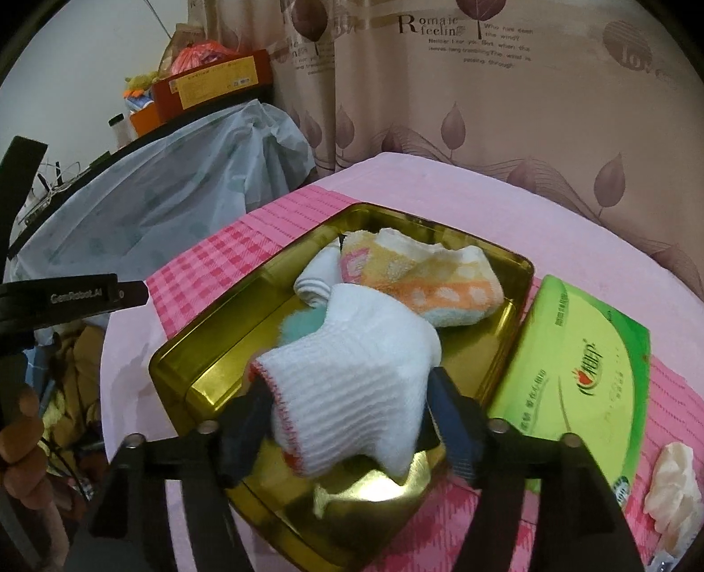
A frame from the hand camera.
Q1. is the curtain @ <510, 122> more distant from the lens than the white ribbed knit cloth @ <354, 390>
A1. yes

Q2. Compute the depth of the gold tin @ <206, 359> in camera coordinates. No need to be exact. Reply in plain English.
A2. The camera sees the gold tin @ <206, 359> at a depth of 0.19 meters.

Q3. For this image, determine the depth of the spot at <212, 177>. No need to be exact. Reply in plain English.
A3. The picture puts the spot at <212, 177> at a depth of 0.66 meters.

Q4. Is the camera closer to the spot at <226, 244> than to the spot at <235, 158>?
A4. yes

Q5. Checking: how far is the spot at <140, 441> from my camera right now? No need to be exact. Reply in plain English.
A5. The distance between the lens and the spot at <140, 441> is 0.05 meters.

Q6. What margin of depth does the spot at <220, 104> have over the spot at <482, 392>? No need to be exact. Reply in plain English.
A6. The front-to-back separation from the spot at <482, 392> back to the spot at <220, 104> is 0.43 meters.

